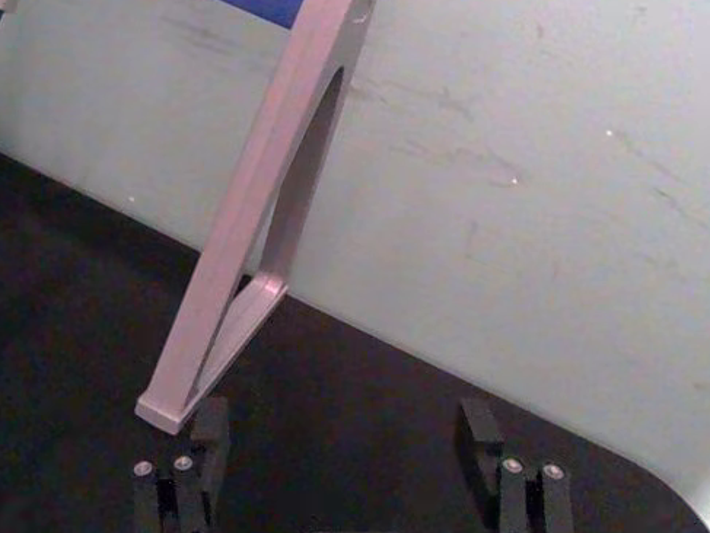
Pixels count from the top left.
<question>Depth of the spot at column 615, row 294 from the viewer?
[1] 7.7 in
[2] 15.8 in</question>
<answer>2</answer>
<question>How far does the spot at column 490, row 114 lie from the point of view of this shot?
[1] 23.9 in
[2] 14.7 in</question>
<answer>2</answer>
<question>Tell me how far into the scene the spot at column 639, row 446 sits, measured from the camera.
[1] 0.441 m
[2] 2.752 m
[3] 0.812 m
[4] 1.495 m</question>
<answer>1</answer>
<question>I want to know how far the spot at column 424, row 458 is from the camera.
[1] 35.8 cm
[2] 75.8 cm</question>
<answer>1</answer>
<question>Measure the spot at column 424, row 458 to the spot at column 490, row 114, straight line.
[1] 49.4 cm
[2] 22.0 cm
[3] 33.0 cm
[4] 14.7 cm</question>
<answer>2</answer>
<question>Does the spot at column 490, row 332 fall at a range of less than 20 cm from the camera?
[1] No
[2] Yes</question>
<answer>1</answer>
